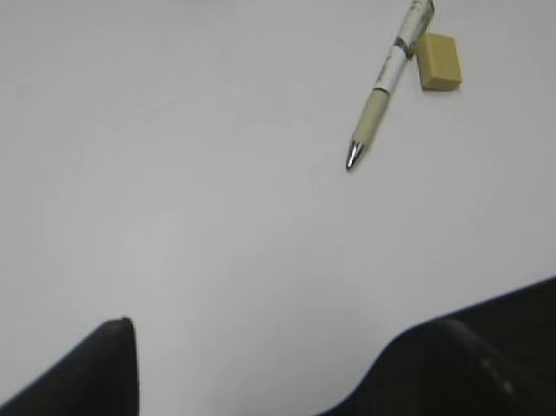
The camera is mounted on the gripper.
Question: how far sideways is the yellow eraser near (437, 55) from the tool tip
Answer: Right: 0.098 m

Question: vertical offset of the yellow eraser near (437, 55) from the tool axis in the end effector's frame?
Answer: Up: 0.025 m

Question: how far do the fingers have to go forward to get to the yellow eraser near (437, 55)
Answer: 0.275 m

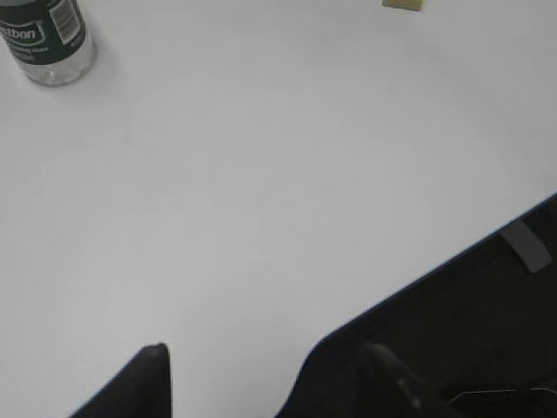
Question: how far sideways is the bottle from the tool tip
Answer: Left: 0.142 m

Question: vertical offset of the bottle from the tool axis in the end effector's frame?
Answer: Up: 0.074 m

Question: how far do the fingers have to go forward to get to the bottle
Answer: 0.290 m

